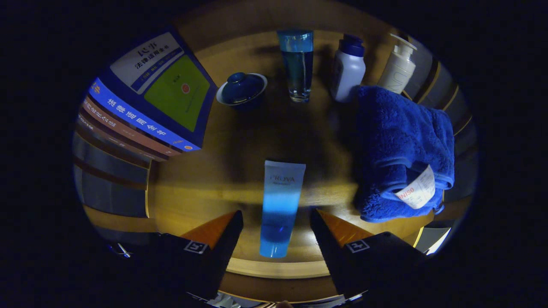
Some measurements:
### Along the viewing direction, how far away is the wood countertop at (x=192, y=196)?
Around 18.2 centimetres.

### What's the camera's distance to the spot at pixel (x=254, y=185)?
The spot at pixel (x=254, y=185) sits about 17.5 centimetres away.

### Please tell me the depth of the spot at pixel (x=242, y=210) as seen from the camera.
The camera is 16.6 centimetres from the spot at pixel (x=242, y=210).

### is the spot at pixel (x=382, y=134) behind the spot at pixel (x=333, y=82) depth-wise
nope

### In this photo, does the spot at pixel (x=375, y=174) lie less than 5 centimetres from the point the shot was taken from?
nope

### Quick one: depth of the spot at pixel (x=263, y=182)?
Roughly 17.3 centimetres from the viewpoint.

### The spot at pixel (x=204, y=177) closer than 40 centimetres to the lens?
yep

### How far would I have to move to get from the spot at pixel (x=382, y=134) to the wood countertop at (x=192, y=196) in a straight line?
Just about 25.4 centimetres.

